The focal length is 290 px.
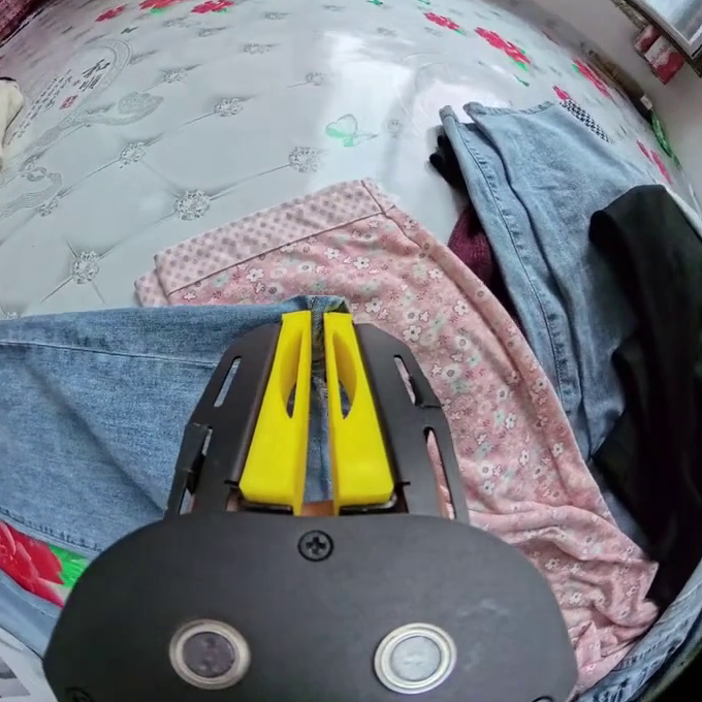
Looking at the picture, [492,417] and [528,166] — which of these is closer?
[492,417]

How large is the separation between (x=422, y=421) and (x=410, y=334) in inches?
5.77

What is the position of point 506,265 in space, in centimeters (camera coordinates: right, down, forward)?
(14.7, -7.4, 24.5)

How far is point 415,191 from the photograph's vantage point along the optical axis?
26.5cm

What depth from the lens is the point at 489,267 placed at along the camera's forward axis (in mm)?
250

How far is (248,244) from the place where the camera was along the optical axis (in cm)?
21.4

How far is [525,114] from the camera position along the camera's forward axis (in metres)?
0.274

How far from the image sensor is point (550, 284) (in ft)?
0.805

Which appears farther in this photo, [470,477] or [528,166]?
[528,166]

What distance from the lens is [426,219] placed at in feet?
0.864

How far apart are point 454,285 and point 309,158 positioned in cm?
18.5

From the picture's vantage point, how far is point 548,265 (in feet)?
0.805

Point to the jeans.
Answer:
[66, 416]

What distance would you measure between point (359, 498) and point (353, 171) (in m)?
0.283

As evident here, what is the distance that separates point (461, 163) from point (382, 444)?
305mm

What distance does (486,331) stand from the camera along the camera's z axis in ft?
0.701

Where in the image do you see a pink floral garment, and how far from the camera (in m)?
[428,312], 0.219 m

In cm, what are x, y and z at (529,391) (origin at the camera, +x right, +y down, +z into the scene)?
(14.3, 3.5, 21.3)
